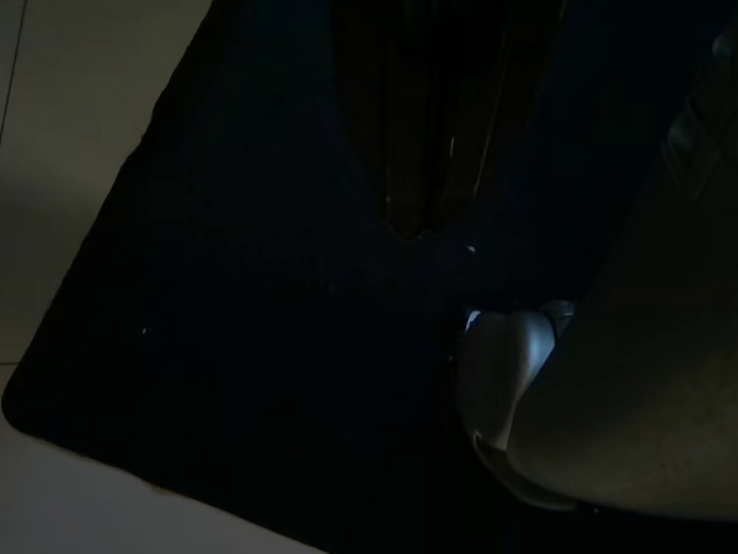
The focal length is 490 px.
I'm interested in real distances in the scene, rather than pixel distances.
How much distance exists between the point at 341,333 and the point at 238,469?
0.198 meters

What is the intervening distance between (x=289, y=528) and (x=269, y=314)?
0.246m

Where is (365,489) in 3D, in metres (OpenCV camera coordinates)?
(-0.003, 0.238, 0.540)

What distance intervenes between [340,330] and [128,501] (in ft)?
1.072

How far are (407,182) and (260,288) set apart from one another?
0.549m

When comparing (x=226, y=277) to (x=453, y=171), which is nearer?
(x=453, y=171)

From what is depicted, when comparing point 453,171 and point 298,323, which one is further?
point 298,323

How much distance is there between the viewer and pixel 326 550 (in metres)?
0.534

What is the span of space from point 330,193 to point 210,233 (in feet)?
0.540

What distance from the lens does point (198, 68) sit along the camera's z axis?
0.732 m

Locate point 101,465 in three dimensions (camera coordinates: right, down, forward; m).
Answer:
(-0.326, 0.230, 0.590)

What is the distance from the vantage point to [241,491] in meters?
0.557

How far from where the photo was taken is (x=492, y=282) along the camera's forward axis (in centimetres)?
57.5

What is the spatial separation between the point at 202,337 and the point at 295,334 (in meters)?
0.119

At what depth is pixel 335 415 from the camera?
22.10 inches

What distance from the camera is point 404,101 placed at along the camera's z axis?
67 millimetres

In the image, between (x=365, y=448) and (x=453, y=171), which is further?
(x=365, y=448)

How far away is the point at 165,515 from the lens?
1.872 ft

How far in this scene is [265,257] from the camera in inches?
24.46

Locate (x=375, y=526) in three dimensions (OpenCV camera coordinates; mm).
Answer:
(8, 276, 532)

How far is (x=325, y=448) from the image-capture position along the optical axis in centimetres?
55.5
